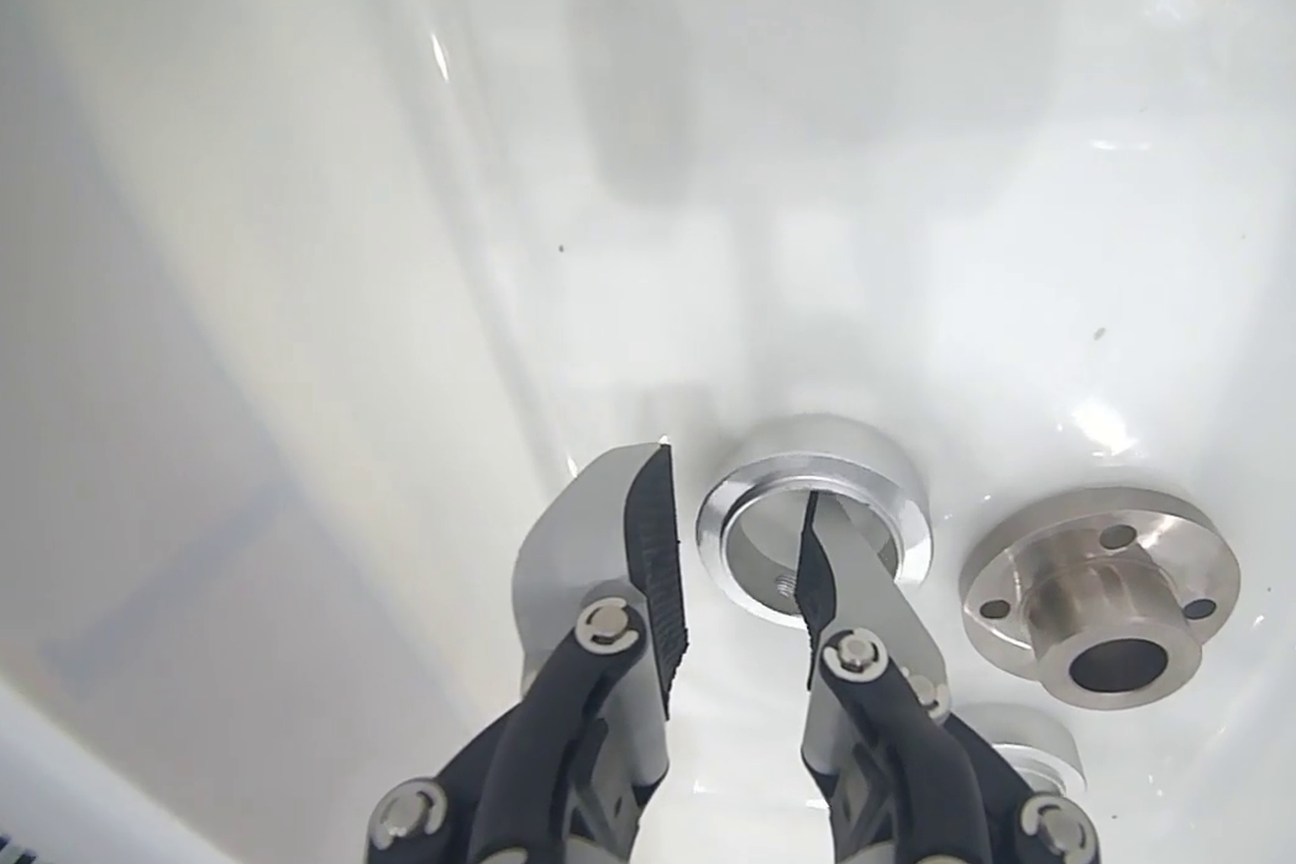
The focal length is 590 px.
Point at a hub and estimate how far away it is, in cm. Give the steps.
Position in the image: (1096, 601)
Edge pixels: (1045, 688), (1149, 490)
Apparent span = sqrt((1149 - 1045)**2 + (688 - 490)**2) = 224 px
Real span ~ 4.5 cm
Depth = focal length * real span / apparent span = 590 * 4.5 / 224 = 11.9 cm
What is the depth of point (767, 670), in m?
0.173
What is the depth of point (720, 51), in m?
0.085
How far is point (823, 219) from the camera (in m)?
0.097
